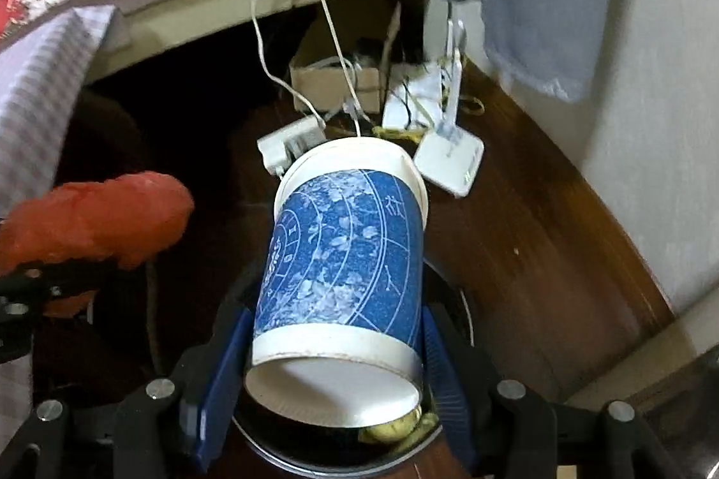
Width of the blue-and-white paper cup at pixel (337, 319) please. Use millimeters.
46 millimeters

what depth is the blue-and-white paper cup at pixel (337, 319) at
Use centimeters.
9.4 centimeters

